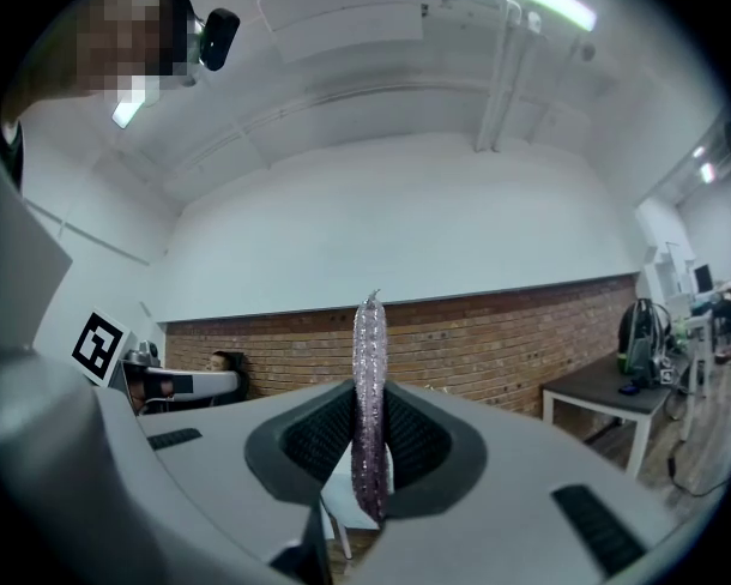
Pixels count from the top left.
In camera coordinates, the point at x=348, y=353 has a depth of 1.14m.
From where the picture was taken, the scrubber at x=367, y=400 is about 0.09m away.
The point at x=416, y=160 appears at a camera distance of 1.32m.
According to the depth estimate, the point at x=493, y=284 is 0.96m from the camera.
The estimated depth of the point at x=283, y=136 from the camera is 1.37m.
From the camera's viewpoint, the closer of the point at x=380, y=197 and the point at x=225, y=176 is the point at x=380, y=197.
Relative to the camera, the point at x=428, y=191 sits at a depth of 1.22m.
